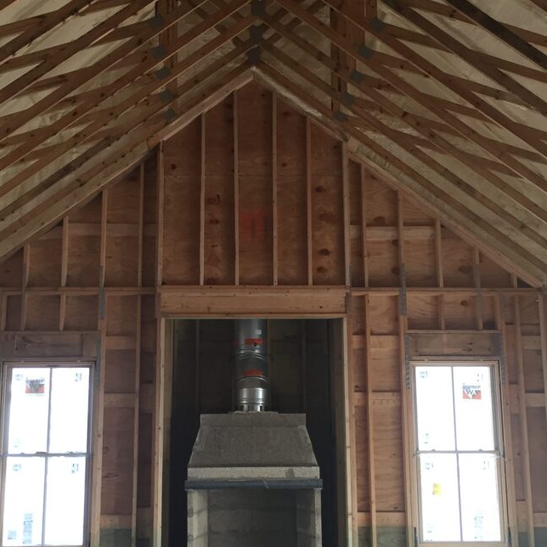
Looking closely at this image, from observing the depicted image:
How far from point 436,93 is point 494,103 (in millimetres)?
672

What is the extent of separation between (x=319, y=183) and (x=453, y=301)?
1.97 metres

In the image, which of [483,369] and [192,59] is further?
[483,369]

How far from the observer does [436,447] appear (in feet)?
32.5

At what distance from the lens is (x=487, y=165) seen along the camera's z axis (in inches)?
343

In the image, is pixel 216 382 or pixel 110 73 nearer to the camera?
pixel 110 73

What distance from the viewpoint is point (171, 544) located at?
10829mm

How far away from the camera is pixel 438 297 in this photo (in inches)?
399

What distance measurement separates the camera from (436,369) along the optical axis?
1007 cm

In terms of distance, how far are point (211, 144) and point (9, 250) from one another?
2.50 metres

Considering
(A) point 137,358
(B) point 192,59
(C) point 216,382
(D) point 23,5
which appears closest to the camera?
(D) point 23,5

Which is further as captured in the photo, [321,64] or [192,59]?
[321,64]

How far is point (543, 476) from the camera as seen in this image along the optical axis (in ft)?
32.4

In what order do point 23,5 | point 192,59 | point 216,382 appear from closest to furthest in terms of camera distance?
point 23,5
point 192,59
point 216,382

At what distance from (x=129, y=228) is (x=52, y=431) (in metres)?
2.32

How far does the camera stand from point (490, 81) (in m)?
8.22

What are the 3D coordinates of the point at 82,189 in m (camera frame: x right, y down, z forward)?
(-2.06, -0.90, 9.76)

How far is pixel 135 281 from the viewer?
32.7 ft

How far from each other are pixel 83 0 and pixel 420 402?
583cm

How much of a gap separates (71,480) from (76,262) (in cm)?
230

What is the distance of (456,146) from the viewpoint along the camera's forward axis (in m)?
8.88

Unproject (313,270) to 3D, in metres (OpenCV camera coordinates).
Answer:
(0.45, -0.04, 10.07)

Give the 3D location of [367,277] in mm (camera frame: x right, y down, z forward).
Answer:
(1034, 39, 10065)
